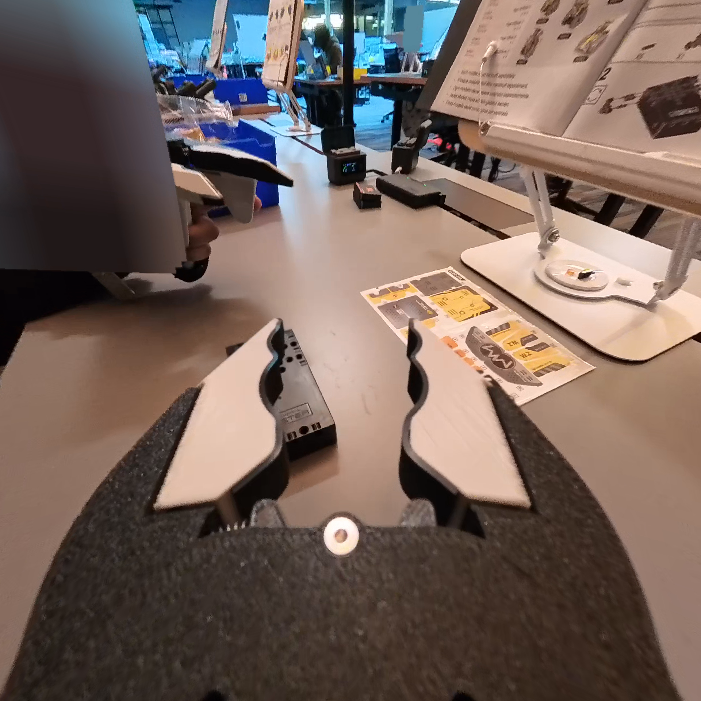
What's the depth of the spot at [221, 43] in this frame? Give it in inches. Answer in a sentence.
From where the picture was taken, the spot at [221, 43] is about 66.5in away.
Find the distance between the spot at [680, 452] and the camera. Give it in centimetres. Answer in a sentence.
Measured from the camera, the spot at [680, 452] is 19.7cm away.
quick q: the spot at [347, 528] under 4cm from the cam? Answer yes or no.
no
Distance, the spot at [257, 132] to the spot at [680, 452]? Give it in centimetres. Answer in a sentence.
The direct distance between the spot at [257, 132] and the spot at [680, 452] works out to 68.0cm.
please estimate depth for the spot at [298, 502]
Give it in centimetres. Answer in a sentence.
The spot at [298, 502] appears at a camera distance of 17.9cm.
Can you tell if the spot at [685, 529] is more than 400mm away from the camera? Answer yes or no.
no
